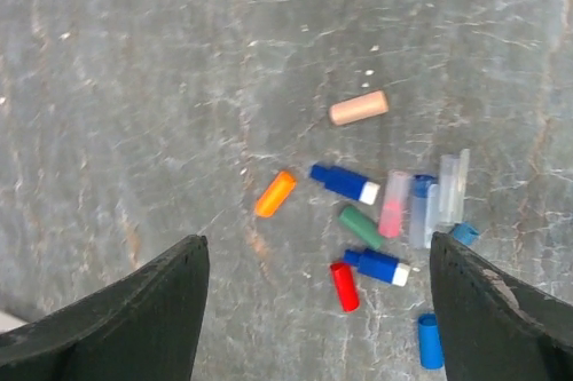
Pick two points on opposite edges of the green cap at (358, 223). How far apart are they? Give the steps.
Real span ~ 3.3 cm
Opposite edges: (340, 209), (383, 243)
Span in pixels = sqrt((383 - 340)**2 + (243 - 209)**2) = 55 px
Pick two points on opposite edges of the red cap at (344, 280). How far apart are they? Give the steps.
Real span ~ 3.3 cm
Opposite edges: (339, 262), (353, 311)
Span in pixels = sqrt((353 - 339)**2 + (311 - 262)**2) = 51 px
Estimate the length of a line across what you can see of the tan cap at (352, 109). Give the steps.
Real span ~ 3.4 cm
Opposite edges: (329, 116), (386, 100)
Span in pixels = sqrt((386 - 329)**2 + (116 - 100)**2) = 59 px
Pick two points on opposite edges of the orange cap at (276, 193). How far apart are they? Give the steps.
Real span ~ 3.4 cm
Opposite edges: (258, 216), (292, 174)
Span in pixels = sqrt((292 - 258)**2 + (216 - 174)**2) = 54 px
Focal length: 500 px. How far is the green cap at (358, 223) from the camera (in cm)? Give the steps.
Depth = focal length * real span / span in pixels = 500 * 3.3 / 55 = 30.0 cm
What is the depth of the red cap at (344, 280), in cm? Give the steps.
Depth = focal length * real span / span in pixels = 500 * 3.3 / 51 = 32.4 cm
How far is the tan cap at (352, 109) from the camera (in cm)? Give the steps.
Depth = focal length * real span / span in pixels = 500 * 3.4 / 59 = 28.8 cm
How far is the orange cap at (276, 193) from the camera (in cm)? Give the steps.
Depth = focal length * real span / span in pixels = 500 * 3.4 / 54 = 31.5 cm
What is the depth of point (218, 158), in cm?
32.1
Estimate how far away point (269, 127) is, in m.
0.306
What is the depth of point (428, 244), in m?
0.285
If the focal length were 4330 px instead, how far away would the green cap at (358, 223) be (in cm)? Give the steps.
Depth = focal length * real span / span in pixels = 4330 * 3.3 / 55 = 259.8 cm
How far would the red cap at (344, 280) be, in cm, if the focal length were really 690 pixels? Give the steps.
Depth = focal length * real span / span in pixels = 690 * 3.3 / 51 = 44.6 cm
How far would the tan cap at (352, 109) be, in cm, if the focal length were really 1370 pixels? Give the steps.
Depth = focal length * real span / span in pixels = 1370 * 3.4 / 59 = 78.9 cm
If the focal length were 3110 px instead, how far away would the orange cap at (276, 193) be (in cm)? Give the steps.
Depth = focal length * real span / span in pixels = 3110 * 3.4 / 54 = 195.8 cm
